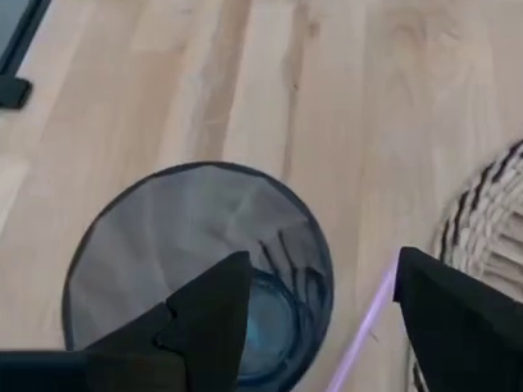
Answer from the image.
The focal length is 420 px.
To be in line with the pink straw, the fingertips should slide 2.4 centimetres right.
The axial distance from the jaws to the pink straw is 8.0 centimetres.
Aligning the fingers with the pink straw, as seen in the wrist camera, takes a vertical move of 11.2 centimetres down.
